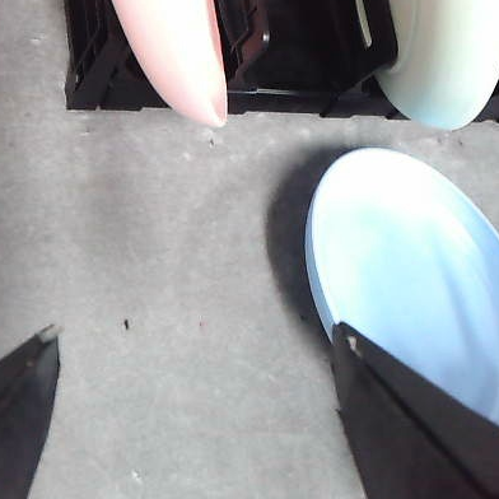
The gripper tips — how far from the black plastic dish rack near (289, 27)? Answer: 31.0 centimeters
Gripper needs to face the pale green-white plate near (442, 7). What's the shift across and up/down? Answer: right: 11.0 centimeters, then up: 6.3 centimeters
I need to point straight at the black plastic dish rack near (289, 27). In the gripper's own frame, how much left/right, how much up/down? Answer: right: 6.1 centimeters, then up: 4.6 centimeters
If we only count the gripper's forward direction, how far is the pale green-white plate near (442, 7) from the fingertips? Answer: 17.2 centimeters
